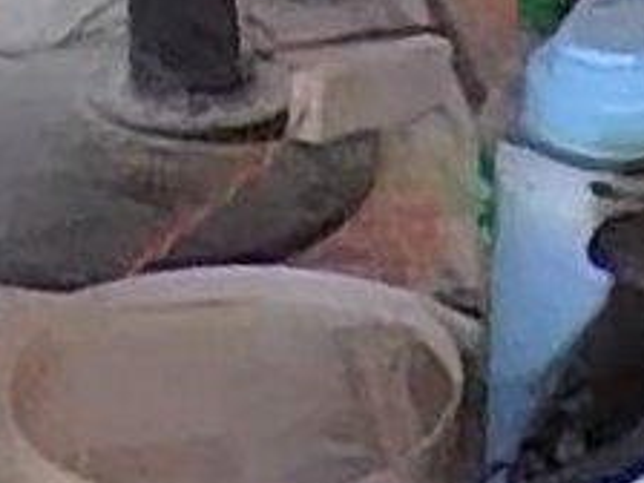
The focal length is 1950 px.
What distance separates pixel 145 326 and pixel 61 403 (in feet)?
0.228

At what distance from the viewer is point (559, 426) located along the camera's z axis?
66.3 centimetres

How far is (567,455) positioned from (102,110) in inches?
23.67

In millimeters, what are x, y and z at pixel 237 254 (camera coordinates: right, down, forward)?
(-46, 7, 1074)

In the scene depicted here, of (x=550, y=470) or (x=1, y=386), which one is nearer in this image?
(x=550, y=470)

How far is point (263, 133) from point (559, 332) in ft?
1.560

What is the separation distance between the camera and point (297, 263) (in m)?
1.073

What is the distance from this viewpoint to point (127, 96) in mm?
1190

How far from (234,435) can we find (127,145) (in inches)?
9.61

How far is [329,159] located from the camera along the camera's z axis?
114.5 centimetres

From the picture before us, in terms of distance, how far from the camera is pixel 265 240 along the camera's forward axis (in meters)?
1.083

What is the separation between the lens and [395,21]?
1353 mm

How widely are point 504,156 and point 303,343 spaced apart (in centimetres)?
33.7

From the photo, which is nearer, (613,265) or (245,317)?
(613,265)

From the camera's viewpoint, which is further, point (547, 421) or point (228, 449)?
point (228, 449)

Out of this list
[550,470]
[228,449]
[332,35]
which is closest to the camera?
[550,470]

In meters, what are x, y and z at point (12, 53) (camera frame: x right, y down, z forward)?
(-0.208, -0.127, 1.325)

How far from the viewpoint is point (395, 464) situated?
0.914 m

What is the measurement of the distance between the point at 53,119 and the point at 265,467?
0.339m

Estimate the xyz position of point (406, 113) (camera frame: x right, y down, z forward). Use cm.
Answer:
(5.3, -8.0, 122.8)

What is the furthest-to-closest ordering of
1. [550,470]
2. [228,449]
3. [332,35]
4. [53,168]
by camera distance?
[332,35]
[53,168]
[228,449]
[550,470]

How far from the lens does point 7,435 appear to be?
97.6cm

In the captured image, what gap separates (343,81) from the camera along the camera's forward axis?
123.8cm
